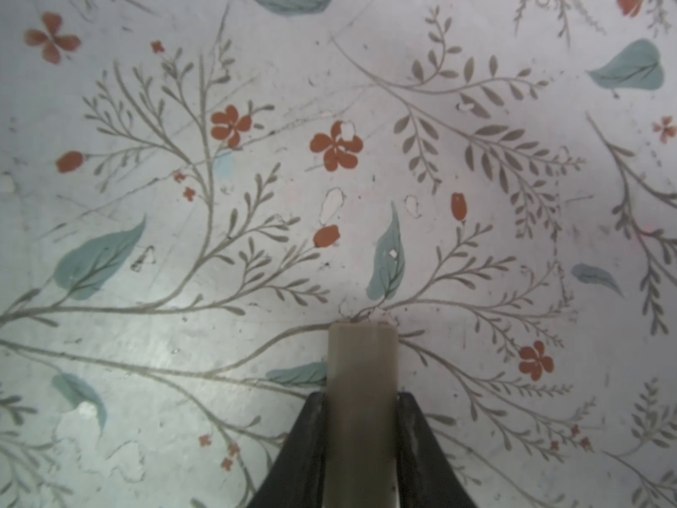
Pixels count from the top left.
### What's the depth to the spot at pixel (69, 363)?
9.8 cm

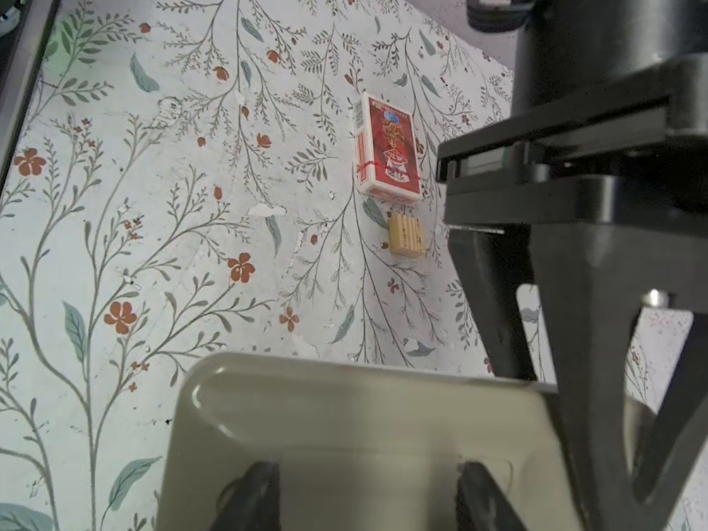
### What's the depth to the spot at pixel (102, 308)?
26.3 cm

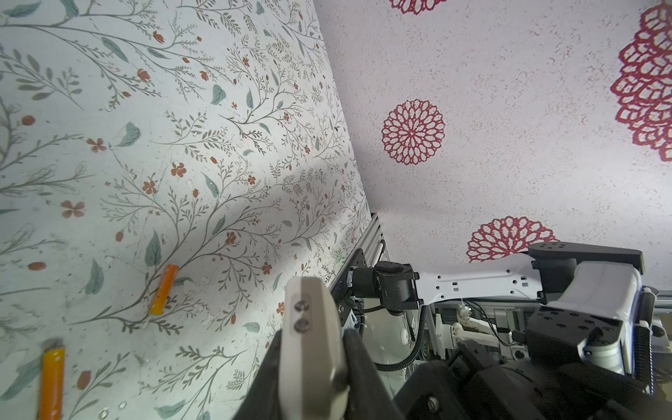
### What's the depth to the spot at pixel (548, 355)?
19.9 cm

